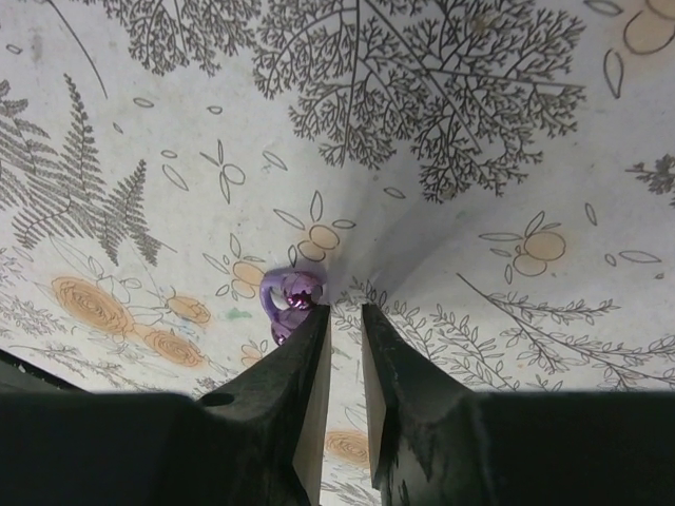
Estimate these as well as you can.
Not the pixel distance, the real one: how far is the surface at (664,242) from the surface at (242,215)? about 11.3 cm
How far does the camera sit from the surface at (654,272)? about 11.1 cm
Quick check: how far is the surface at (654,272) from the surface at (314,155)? about 9.0 cm
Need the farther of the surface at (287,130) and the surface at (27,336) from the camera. the surface at (27,336)
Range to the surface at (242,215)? about 14.1 cm
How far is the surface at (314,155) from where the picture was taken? about 11.8 cm
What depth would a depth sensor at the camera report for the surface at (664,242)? about 10.5 cm
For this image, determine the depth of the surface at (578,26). about 8.2 cm
